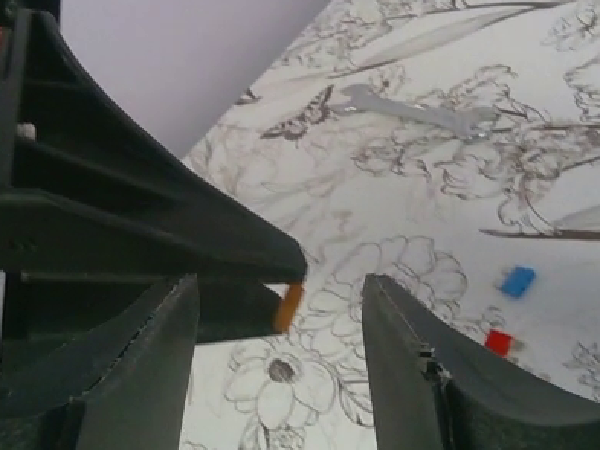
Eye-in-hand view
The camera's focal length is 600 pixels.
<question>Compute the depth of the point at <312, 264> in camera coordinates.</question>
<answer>Depth: 449mm.</answer>
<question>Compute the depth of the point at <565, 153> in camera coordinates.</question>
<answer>Depth: 391mm.</answer>
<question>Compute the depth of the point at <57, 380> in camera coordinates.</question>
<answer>Depth: 79mm.</answer>
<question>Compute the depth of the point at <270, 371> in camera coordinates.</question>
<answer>Depth: 401mm.</answer>
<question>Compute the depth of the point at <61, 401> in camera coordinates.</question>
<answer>Depth: 68mm.</answer>
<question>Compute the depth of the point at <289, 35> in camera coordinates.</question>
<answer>Depth: 777mm.</answer>
